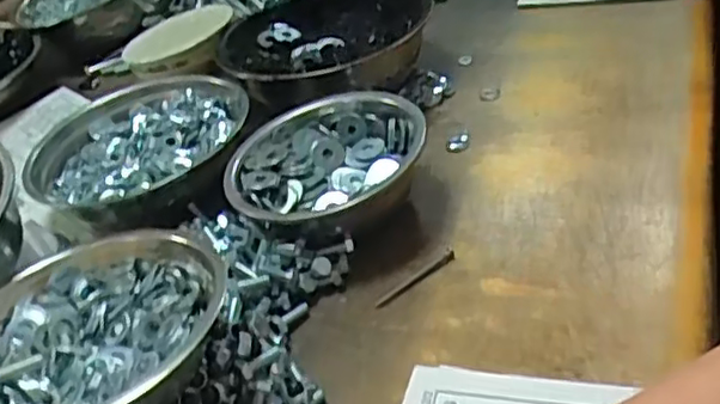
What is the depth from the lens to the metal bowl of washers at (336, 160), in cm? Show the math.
Edge pixels: (230, 159), (417, 159)
True size parallel to the image plane ≈ 16.3 cm
Apparent size = 417 - 230 = 187 px
Focal length ≈ 750 px
Distance from the camera = focal length · true size / apparent size = 750 · 16.3 / 187 = 65.4 cm
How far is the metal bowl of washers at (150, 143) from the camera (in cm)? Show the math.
Edge pixels: (43, 204), (240, 85)
True size parallel to the image plane ≈ 23.0 cm
Apparent size = √((240 - 43)² + (204 - 85)²) = 230 px
Distance from the camera = focal length · true size / apparent size = 750 · 23.0 / 230 = 75.0 cm
